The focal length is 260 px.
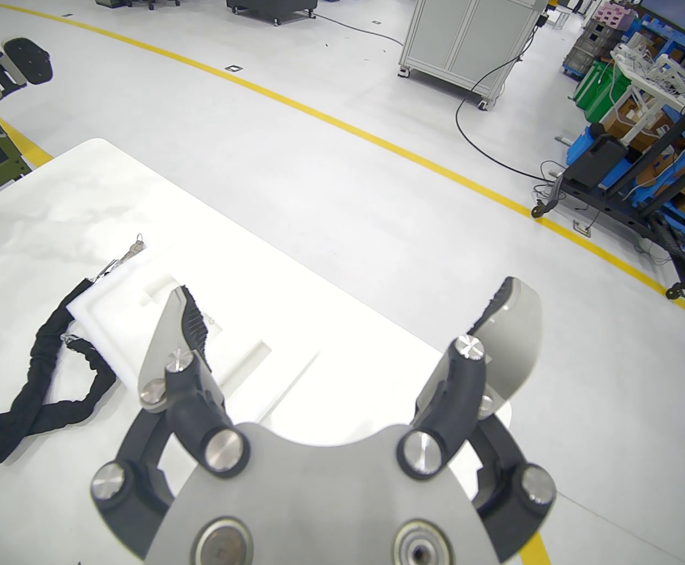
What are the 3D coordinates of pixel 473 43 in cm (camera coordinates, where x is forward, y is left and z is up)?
(205.7, -112.1, 204.5)

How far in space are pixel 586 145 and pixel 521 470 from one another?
2.980 metres

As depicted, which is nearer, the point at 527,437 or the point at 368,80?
the point at 527,437

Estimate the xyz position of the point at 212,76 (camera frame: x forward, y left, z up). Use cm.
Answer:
(188.3, 102.4, 161.5)

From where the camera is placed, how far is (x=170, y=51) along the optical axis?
201.1cm

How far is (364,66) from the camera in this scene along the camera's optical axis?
7.982 ft

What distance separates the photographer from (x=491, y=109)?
2.447m

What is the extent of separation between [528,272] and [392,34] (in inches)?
142.19

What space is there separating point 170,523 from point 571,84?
5809 mm

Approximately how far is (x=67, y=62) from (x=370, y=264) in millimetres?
2985

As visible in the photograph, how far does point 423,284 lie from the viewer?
122.9cm

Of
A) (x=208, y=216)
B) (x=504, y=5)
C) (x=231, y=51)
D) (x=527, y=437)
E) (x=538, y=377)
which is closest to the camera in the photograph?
(x=208, y=216)

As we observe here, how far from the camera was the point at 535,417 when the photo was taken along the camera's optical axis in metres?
1.008

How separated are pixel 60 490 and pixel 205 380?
0.416m

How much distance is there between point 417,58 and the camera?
2298 mm

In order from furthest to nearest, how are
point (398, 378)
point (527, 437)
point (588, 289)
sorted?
point (588, 289), point (527, 437), point (398, 378)

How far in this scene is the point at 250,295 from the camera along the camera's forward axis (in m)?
0.410

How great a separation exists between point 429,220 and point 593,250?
44.28 inches

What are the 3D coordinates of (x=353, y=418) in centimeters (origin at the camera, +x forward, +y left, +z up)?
(36.8, -1.2, -18.9)

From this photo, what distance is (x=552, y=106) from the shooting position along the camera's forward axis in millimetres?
2877

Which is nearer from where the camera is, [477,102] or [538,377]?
[538,377]

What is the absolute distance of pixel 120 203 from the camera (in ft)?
1.542

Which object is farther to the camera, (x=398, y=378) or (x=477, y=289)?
(x=477, y=289)
